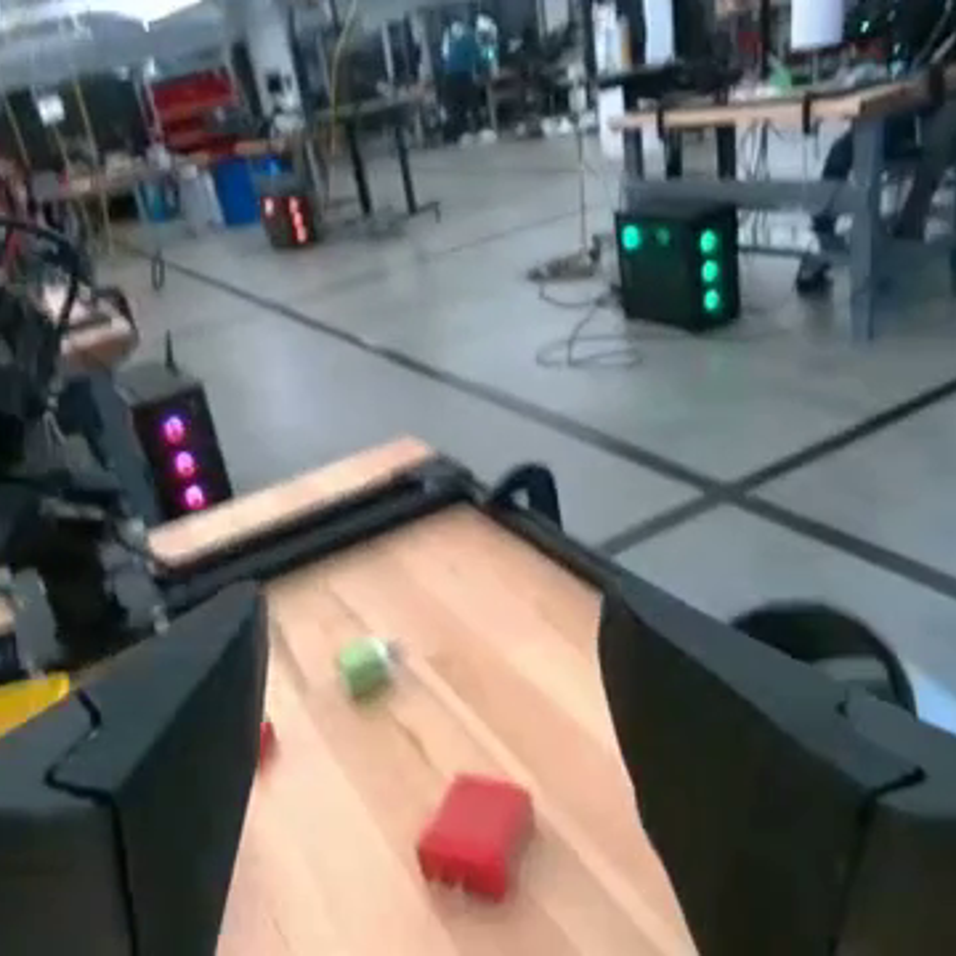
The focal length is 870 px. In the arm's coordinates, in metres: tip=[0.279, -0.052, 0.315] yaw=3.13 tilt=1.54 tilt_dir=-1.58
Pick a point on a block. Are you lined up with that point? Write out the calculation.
Block: pixel (476, 835)
Spot straight below the gripper: below the picture
Offset right in the picture ≈ -0.018 m
Offset up in the picture ≈ 0.251 m
Picture right, in the arm's axes = (cos(yaw), sin(yaw)) = (cos(3.13), sin(3.13)) = (-1.000, 0.012)
Picture up, in the arm's axes = (-sin(yaw), cos(yaw)) = (-0.012, -1.000)
Move = offset right × picture right + offset up × picture up = -0.018 × (-1.000, 0.012) + 0.251 × (-0.012, -1.000) = (0.015, -0.251) m
Target = tip + move = (0.279, -0.052) + (0.015, -0.251) = (0.294, -0.303) m
Length of the move = √(0.015² + (-0.251)²) = 0.251 m
Lined up (within 0.02 m)? 0.251 ≥ 0.02, so no
